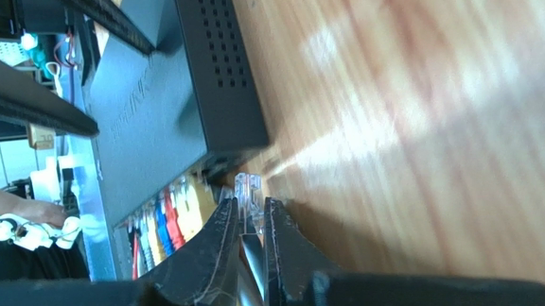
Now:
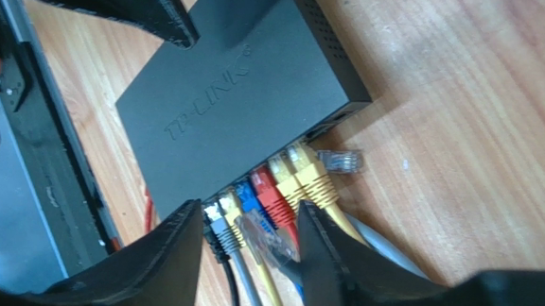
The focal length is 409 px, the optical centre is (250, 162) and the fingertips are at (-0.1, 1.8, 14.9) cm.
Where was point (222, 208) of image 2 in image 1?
[147, 225]
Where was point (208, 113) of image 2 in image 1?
[129, 123]
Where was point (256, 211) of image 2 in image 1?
[166, 240]
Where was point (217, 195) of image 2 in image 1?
[141, 210]
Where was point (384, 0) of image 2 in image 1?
[282, 5]
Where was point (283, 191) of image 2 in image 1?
[181, 228]
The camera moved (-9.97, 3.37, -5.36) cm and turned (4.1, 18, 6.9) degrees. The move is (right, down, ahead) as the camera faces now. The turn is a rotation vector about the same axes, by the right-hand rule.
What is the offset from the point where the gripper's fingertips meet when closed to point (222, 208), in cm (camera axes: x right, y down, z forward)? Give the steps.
Same point in image 1: (147, 225)
Lens distortion: small
With the camera's turn undone = (147, 225) rotated by (-4.1, -18, -6.9) degrees = (3, 289)
Shift in x = 3 - 222 = -219 px
Pixels from centre = 3 - 250 = -247 px
Depth = (focal length * move right - pixels from centre * move ahead) / shift = (409 * (-9.97) - (-247) * (-5.36)) / (-219) = (-4077.73 - 1323.92) / (-219) = -5401.65 / (-219) = 24.7 cm
Right of the camera = (x - centre x) * depth / focal length = (222 - 250) * 24.7 / 409 = -1.7 cm
Down from the camera = (y - centre y) * depth / focal length = (208 - 162) * 24.7 / 409 = 2.8 cm
Offset = (right, down, depth) - fingertips = (-1.7, 2.8, 24.7) - (-0.1, 1.8, 14.9) = (-1.6, 1.0, 9.8) cm
If I closed now, would that point be between the fingertips? no
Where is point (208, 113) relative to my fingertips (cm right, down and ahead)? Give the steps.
Same point in image 1: (129, 123)
Lens distortion: small
With the camera's turn undone = (129, 123) rotated by (-4.1, -18, -6.9) degrees = (-33, 174)
Shift in x = -33 - 208 = -241 px
Pixels from centre = -33 - 250 = -283 px
Depth = (focal length * move right - pixels from centre * move ahead) / shift = (409 * (-9.97) - (-283) * (-5.36)) / (-241) = (-4077.73 - 1516.88) / (-241) = -5594.61 / (-241) = 23.2 cm
Right of the camera = (x - centre x) * depth / focal length = (208 - 250) * 23.2 / 409 = -2.4 cm
Down from the camera = (y - centre y) * depth / focal length = (113 - 162) * 23.2 / 409 = -2.8 cm
Offset = (right, down, depth) - fingertips = (-2.4, -2.8, 23.2) - (-0.1, 1.8, 14.9) = (-2.3, -4.6, 8.3) cm
If I closed now, would that point be between the fingertips? no
